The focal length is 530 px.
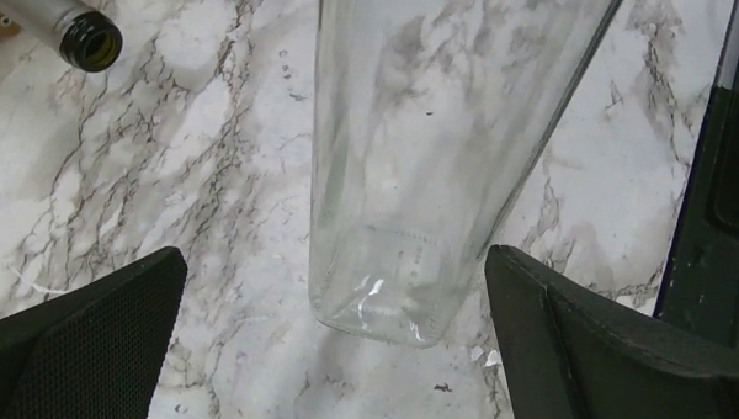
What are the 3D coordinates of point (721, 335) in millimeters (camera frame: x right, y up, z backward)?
(198, -71, -304)

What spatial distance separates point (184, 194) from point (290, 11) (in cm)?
15.1

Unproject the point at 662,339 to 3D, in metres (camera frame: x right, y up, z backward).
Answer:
(0.046, -0.020, -0.085)

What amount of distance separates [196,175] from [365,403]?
0.161 meters

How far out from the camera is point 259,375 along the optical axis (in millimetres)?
276

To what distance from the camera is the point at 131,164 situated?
31.4cm

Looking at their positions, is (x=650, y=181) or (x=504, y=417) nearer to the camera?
(x=504, y=417)

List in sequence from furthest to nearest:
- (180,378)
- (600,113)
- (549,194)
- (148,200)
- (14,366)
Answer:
1. (600,113)
2. (549,194)
3. (148,200)
4. (180,378)
5. (14,366)

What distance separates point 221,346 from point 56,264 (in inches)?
4.06

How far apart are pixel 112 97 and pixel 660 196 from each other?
1.152ft

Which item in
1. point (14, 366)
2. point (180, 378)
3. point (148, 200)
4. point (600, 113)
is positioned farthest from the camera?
point (600, 113)

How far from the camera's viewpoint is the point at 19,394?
75 millimetres

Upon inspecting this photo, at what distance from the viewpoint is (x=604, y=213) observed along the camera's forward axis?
329 mm

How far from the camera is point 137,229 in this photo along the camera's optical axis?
11.78 inches

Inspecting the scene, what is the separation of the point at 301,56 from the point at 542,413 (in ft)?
0.966

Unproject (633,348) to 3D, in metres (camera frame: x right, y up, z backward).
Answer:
(0.039, -0.020, -0.080)

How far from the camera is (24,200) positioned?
30.0 cm

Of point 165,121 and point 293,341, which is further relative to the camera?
point 165,121

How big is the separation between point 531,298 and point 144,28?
33.3 cm

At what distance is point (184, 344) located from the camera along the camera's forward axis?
0.278m

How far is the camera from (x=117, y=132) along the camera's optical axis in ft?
1.052

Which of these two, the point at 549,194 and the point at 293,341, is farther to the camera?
the point at 549,194

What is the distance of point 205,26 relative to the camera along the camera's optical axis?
14.04 inches
